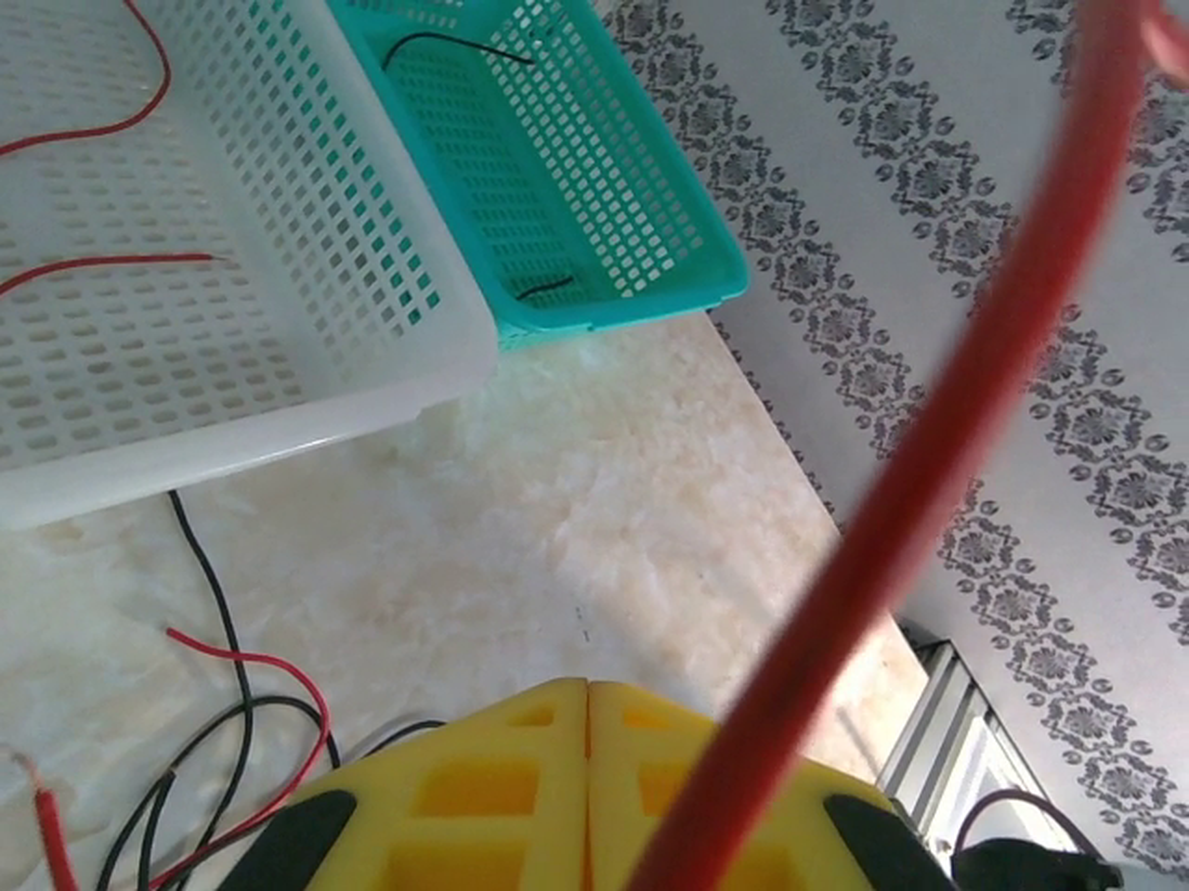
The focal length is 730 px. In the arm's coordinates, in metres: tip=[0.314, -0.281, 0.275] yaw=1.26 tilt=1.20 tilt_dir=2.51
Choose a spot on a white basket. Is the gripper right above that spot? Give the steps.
White basket: at (155, 379)
Going straight down, the gripper lands at: (133, 880)
Offset right in the picture ≈ -0.060 m (measured in the arm's xy plane; from this camera angle, the point appears right of the landing spot)
Offset up in the picture ≈ 0.194 m
Picture right, in the arm's axes = (cos(yaw), sin(yaw)) = (cos(1.26), sin(1.26)) = (0.306, 0.952)
Picture up, in the arm's axes = (-sin(yaw), cos(yaw)) = (-0.952, 0.306)
Move = offset right × picture right + offset up × picture up = -0.060 × (0.306, 0.952) + 0.194 × (-0.952, 0.306) = (-0.203, 0.002) m
Target = tip + move = (0.314, -0.281) + (-0.203, 0.002) = (0.111, -0.279) m
Distance to move = √((-0.203)² + 0.002²) = 0.203 m
Lined up (within 0.02 m)? 0.203 ≥ 0.02, so no
